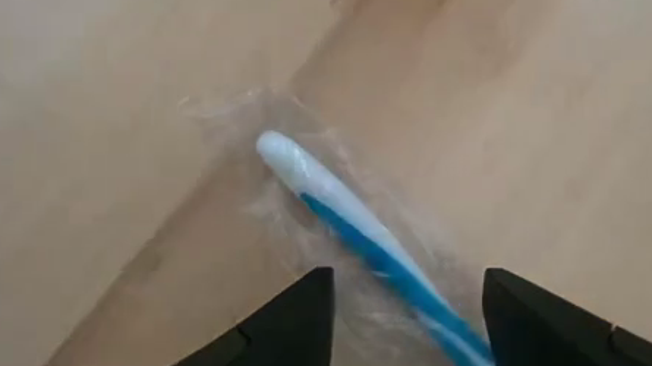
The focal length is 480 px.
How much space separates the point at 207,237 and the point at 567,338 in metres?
0.079

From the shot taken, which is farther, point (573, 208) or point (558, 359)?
point (573, 208)

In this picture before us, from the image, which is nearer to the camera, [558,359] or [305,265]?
[558,359]

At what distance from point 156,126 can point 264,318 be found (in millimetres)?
59

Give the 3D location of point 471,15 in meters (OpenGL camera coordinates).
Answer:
(0.041, 0.047, -0.131)

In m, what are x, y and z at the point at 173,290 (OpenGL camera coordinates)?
(-0.034, -0.024, -0.108)

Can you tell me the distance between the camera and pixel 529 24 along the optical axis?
0.133 metres

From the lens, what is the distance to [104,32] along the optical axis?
120mm

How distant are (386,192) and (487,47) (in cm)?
5.1

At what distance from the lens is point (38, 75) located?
0.116 metres

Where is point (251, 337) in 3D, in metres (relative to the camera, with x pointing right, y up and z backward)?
(-0.011, -0.024, -0.072)

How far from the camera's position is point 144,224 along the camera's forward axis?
111mm

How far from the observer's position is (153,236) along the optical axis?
11.1 cm

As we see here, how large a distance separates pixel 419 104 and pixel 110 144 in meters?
0.076

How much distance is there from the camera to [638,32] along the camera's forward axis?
136mm

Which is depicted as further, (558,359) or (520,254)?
(520,254)

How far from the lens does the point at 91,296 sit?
0.107 metres

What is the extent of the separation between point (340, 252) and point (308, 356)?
0.037 metres

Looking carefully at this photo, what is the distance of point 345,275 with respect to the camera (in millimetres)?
113

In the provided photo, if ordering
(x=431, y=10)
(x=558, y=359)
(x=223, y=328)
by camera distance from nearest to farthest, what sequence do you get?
(x=558, y=359)
(x=223, y=328)
(x=431, y=10)

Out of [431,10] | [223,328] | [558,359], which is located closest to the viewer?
[558,359]

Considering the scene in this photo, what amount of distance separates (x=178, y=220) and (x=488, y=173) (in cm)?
7.8

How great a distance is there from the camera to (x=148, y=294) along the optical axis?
108 mm
